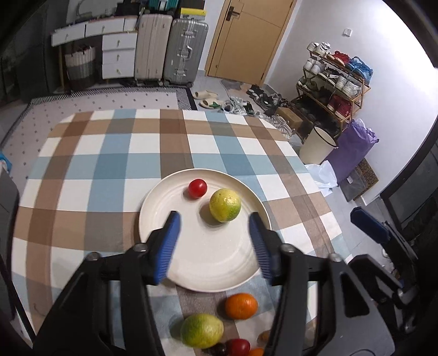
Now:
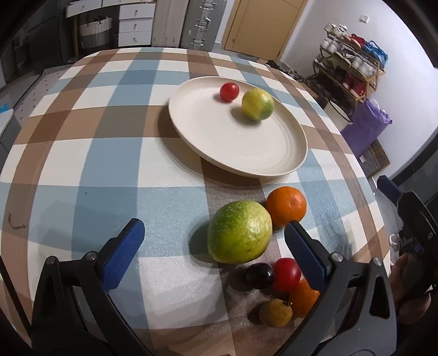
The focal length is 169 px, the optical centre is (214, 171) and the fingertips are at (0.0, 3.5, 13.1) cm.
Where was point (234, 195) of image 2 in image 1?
[202, 299]
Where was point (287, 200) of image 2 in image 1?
[239, 308]
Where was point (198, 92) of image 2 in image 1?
[168, 192]
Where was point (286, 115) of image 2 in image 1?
[255, 203]
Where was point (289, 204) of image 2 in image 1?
[240, 310]
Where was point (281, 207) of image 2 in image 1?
[235, 312]
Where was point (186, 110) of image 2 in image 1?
[156, 218]
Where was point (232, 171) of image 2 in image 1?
[198, 290]
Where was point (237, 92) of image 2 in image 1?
[205, 190]
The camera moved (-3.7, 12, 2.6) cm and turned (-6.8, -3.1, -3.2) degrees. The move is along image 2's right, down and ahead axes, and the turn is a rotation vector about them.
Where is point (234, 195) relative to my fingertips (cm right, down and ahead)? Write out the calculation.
Match in image 1: (202, 299)
Lens distortion: too large to triangulate
Estimated depth: about 17.0 cm
Right of the camera = (x - centre x) * depth / focal length = (234 - 214) * 17.0 / 169 = 2.0 cm
Down from the camera = (y - centre y) * depth / focal length = (195 - 171) * 17.0 / 169 = 2.4 cm
Offset = (right, down, depth) - fingertips = (2.0, 2.4, 17.0) - (0.0, 3.5, 13.1) = (2.0, -1.1, 3.9) cm
Would the fingertips close on that exact spot? no
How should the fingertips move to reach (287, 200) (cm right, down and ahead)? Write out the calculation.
Match in image 1: (239, 308)
Lens distortion: too large to triangulate
Estimated depth: about 14.2 cm
Right of the camera: about 6.6 cm
Down from the camera: about 2.6 cm
Offset = (right, down, depth) - fingertips = (6.6, 2.6, 14.2) - (0.0, 3.5, 13.1) = (6.6, -0.9, 1.1) cm
Would the fingertips close on that exact spot? no
